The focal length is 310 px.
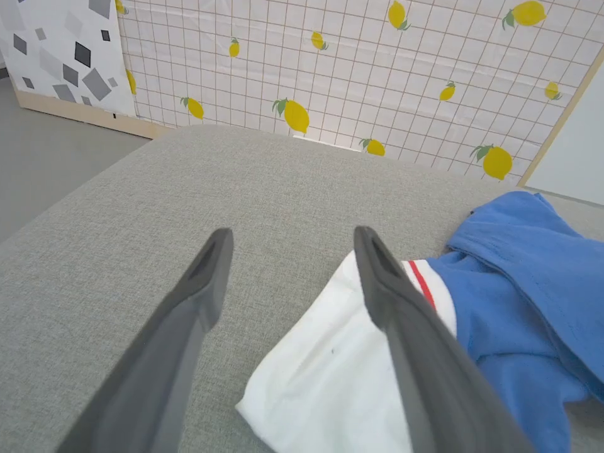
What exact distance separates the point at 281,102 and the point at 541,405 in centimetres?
86.5

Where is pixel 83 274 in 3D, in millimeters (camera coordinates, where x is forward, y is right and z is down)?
(207, -156, 34)

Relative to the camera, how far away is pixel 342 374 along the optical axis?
0.569 feet

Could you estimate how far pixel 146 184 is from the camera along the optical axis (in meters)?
0.30

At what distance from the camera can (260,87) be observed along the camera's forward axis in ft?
2.81

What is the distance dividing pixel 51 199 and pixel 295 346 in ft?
2.93

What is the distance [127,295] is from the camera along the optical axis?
0.20 meters

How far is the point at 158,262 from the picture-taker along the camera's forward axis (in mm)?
221

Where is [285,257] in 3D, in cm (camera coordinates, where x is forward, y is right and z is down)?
(24.0, -1.3, 2.3)

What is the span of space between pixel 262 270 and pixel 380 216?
132 millimetres

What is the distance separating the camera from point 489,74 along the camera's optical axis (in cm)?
73.5

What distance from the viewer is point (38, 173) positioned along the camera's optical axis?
834 millimetres

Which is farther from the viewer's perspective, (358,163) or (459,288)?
(358,163)

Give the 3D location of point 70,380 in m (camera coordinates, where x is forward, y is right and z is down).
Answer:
(0.156, -0.125, 0.084)

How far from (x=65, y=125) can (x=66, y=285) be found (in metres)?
1.21

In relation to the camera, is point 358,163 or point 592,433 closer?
point 592,433

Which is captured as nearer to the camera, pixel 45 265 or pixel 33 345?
pixel 33 345

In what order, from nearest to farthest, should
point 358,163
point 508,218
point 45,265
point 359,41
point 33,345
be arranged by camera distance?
point 33,345 → point 45,265 → point 508,218 → point 358,163 → point 359,41

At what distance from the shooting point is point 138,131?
103.5cm

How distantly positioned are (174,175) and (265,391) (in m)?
0.24

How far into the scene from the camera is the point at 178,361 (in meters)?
0.06

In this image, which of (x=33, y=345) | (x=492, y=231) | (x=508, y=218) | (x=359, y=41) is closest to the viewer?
(x=33, y=345)

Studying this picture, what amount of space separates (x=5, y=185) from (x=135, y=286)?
3.071 ft
